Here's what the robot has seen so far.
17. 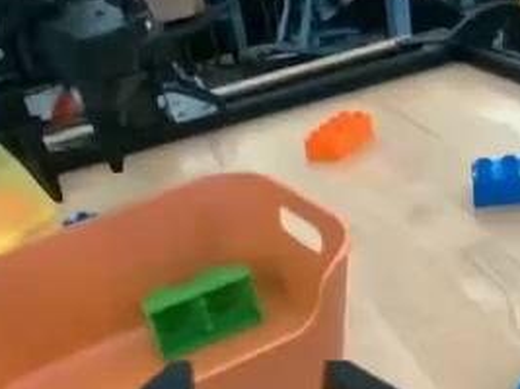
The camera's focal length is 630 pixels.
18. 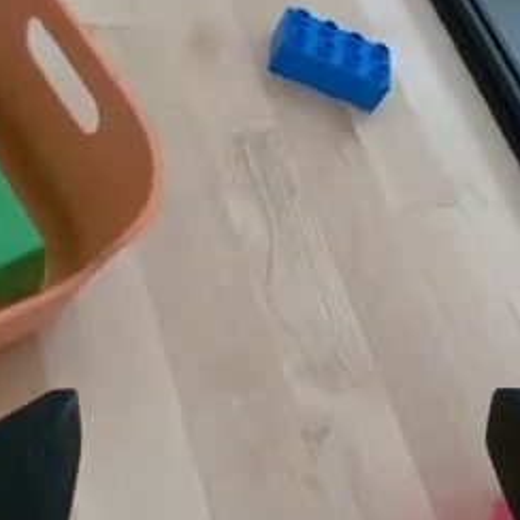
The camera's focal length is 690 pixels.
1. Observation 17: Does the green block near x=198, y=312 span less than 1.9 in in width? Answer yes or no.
Yes.
